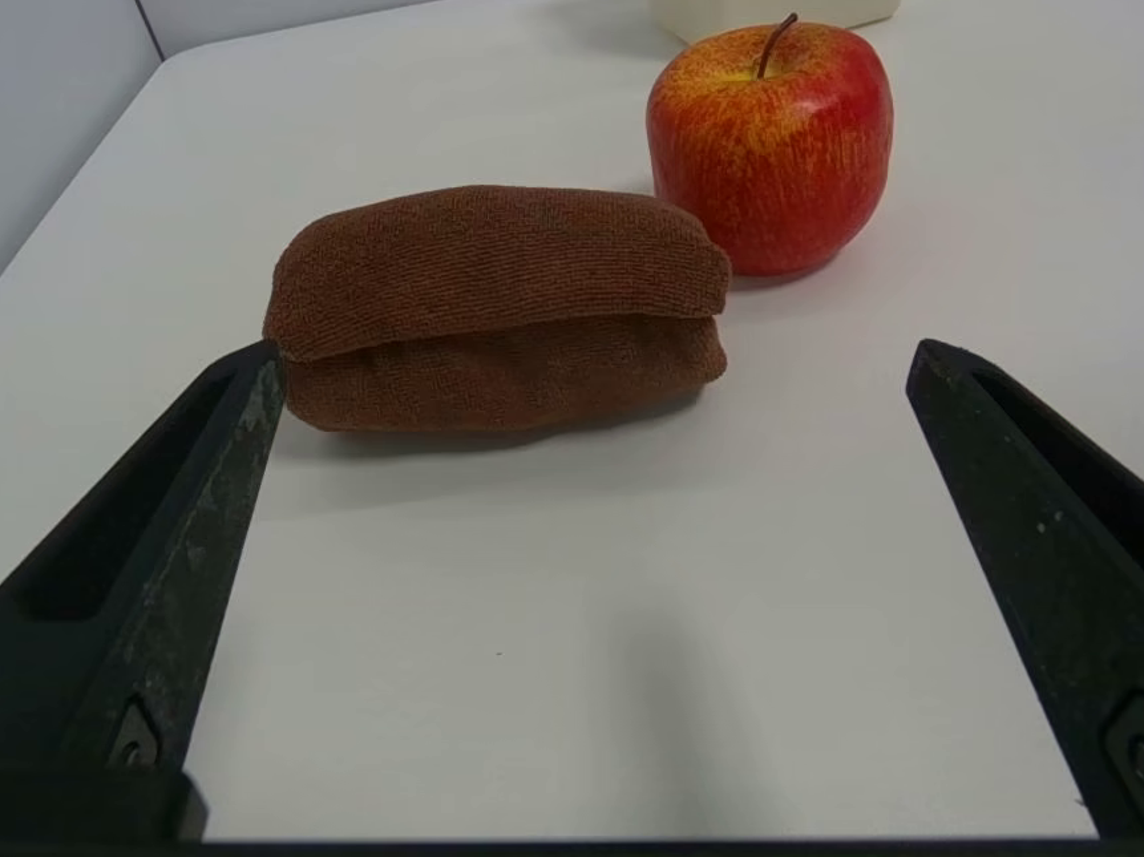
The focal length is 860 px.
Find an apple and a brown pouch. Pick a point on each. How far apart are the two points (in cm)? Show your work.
Apple: pixel (771, 95), depth ≈ 25.0 cm
Brown pouch: pixel (488, 307), depth ≈ 21.7 cm
Offset in the image plane ≈ 10.5 cm
Depth offset = 25.0 - 21.7 = 3.3 cm
Straight-line distance = √(offset in the image plane² + depth offset²) = √(10.5² + 3.3²) = 11.0 cm
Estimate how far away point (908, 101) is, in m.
0.372
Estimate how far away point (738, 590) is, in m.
0.207
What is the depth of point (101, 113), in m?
0.521
